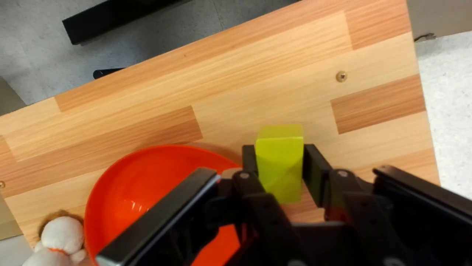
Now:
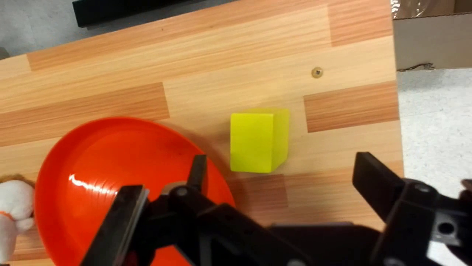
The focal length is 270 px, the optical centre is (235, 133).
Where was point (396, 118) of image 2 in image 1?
[423, 109]
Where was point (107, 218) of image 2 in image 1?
on the gripper
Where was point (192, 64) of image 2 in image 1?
[218, 84]
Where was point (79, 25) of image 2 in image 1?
[73, 42]
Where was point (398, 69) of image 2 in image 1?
hidden
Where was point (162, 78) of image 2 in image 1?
[191, 102]
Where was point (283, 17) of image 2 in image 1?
[303, 28]
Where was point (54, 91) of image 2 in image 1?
[86, 128]
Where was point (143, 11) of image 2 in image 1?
[135, 19]
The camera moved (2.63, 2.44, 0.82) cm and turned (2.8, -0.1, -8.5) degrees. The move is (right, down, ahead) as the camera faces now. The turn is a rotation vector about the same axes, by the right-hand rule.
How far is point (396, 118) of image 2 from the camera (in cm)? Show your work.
In image 1: (423, 109)
Lens distortion: small
With the camera's turn undone = (423, 109) rotated by (-2.8, 0.1, 8.5) degrees = (424, 150)
Shift in y = 150 - 118 = 32 px
Pixels from centre = 150 - 133 = 17 px
Depth = (focal length * move down - pixels from centre * move ahead) / shift = (270 * 2.44 - 17 * 0.82) / 32 = (658.8 - 13.94) / 32 = 644.86 / 32 = 20.2 cm
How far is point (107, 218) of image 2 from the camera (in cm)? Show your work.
In image 1: it moves with the camera, so can't triangulate
Estimated depth: about 9.2 cm
